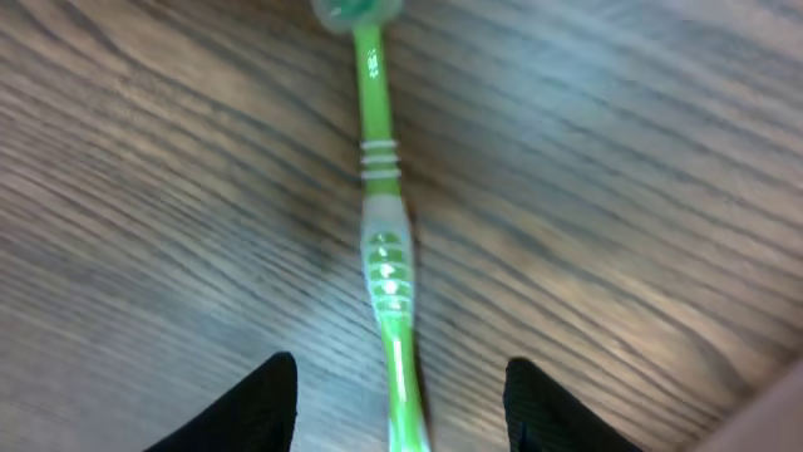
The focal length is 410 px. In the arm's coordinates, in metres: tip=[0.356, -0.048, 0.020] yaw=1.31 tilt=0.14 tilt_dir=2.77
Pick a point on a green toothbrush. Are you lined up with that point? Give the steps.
Green toothbrush: at (380, 265)
Going straight down, the gripper lands at: (397, 321)
Offset right in the image ≈ -0.005 m
Offset up in the image ≈ 0.017 m
Image right, in the arm's axes = (cos(yaw), sin(yaw)) = (cos(1.31), sin(1.31)) = (0.258, 0.966)
Image up, in the arm's axes = (-sin(yaw), cos(yaw)) = (-0.966, 0.258)
Move = offset right × image right + offset up × image up = -0.005 × (0.258, 0.966) + 0.017 × (-0.966, 0.258) = (-0.018, 0.000) m
Target = tip + move = (0.356, -0.048) + (-0.018, 0.000) = (0.338, -0.048) m
Length of the move = √((-0.018)² + 0.000²) = 0.018 m
Lined up (within 0.02 m)? 0.018 < 0.02, so yes
